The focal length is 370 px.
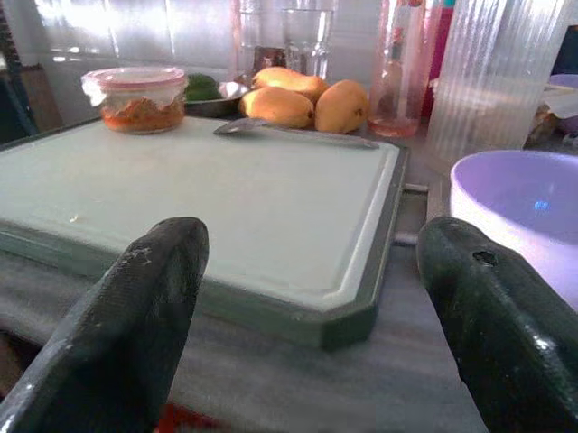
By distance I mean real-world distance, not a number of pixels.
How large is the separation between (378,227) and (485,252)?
172mm

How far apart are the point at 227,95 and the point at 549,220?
474 millimetres

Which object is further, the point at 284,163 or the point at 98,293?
the point at 284,163

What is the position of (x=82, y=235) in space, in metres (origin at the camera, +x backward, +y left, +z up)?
(-0.227, 0.131, -0.013)

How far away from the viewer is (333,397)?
16.1 centimetres

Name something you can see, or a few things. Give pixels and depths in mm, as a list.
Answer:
- spoon (289,133): 417 mm

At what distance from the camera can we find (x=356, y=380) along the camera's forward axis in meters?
0.168

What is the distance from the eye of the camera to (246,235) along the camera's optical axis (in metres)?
0.233

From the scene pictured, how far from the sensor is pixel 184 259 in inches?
3.23

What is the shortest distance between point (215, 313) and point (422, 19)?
0.395 m

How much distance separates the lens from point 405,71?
445 millimetres

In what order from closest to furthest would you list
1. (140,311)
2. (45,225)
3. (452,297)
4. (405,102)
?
(140,311) → (452,297) → (45,225) → (405,102)

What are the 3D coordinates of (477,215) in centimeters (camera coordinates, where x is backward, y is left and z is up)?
(-18.7, -9.5, 0.0)

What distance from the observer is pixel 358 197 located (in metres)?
0.284

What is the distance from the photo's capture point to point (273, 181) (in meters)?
0.305

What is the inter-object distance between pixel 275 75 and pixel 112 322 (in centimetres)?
52.1

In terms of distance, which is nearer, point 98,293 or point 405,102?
point 98,293

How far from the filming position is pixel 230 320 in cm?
19.4
